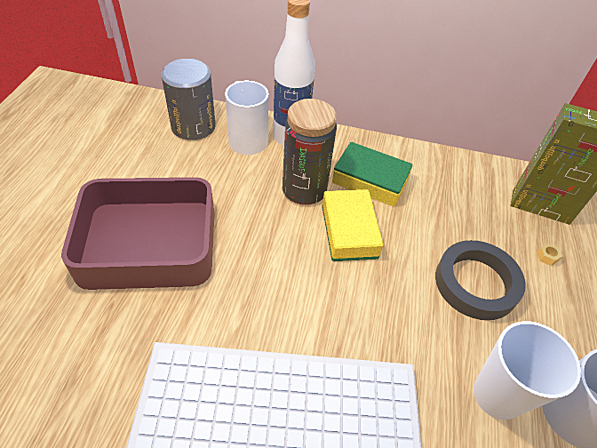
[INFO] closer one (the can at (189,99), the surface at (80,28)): can at (189,99)
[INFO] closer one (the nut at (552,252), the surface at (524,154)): nut at (552,252)
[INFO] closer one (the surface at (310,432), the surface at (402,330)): surface at (310,432)
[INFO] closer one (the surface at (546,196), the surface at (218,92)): surface at (546,196)
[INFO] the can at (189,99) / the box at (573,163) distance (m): 0.547
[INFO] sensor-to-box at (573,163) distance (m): 0.646
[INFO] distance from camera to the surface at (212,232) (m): 0.659
